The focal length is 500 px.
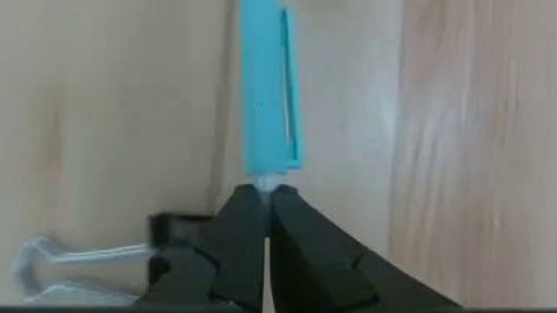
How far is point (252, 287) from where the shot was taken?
0.214ft

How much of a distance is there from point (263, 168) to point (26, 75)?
7.2 centimetres

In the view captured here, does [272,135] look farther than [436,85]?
No

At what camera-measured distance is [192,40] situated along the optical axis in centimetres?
13.2

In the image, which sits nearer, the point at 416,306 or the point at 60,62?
the point at 416,306

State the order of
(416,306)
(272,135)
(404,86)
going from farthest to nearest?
1. (404,86)
2. (272,135)
3. (416,306)

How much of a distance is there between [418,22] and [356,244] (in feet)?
0.255

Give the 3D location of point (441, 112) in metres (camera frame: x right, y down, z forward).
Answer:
(0.042, -0.012, 0.136)

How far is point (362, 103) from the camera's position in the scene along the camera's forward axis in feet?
0.441

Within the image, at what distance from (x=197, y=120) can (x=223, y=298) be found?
3.05 inches

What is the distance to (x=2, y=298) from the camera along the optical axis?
0.428 ft

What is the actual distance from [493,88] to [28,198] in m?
0.128

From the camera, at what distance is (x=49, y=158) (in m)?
0.131

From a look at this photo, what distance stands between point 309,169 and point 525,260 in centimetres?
5.9

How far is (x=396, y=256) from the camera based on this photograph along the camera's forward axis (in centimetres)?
13.6

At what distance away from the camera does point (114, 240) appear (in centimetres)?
13.2

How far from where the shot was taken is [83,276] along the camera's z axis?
0.132m

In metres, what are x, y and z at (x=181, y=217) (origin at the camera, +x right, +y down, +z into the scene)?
(-0.026, 0.016, 0.132)

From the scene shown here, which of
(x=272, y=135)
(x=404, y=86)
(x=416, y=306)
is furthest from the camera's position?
(x=404, y=86)

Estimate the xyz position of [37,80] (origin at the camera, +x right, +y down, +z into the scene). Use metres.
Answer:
(-0.067, -0.021, 0.130)

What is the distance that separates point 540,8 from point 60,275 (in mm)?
146

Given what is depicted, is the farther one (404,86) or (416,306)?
(404,86)

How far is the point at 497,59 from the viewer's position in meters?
0.136
